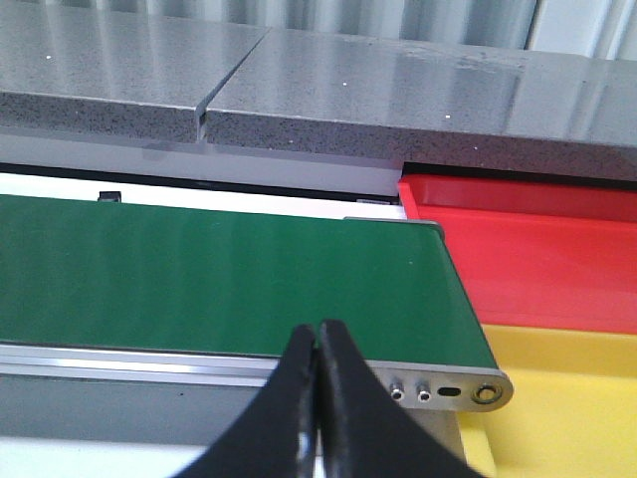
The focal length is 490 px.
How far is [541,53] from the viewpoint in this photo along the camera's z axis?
1.007m

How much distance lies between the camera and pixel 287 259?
326 mm

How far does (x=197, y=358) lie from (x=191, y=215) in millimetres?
144

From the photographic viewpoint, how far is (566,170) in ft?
1.713

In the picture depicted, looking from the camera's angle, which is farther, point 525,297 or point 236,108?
point 236,108

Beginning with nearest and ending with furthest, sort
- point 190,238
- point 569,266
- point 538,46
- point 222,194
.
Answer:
point 190,238 → point 569,266 → point 222,194 → point 538,46

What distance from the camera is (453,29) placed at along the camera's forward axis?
1045 mm

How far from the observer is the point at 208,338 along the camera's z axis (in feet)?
0.843

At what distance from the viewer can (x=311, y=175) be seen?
21.84 inches

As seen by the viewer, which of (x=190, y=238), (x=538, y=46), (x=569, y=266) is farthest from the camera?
(x=538, y=46)

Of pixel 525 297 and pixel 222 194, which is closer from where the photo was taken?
pixel 525 297

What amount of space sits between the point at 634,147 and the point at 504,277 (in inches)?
8.31

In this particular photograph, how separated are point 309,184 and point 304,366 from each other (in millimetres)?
477

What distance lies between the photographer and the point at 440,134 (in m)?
0.507

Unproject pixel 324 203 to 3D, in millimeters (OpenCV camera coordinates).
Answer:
(11, -27, 550)

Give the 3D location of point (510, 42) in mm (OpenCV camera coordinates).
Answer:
(414, -393, 1051)

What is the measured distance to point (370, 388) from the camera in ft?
0.273

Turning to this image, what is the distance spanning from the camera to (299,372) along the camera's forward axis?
88mm

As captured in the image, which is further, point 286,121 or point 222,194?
point 222,194

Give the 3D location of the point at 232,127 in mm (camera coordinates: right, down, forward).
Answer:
(-87, -104, 513)

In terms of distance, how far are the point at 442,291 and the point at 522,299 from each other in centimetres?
14.7

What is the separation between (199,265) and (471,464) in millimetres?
191

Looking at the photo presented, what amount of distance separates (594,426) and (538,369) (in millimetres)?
48
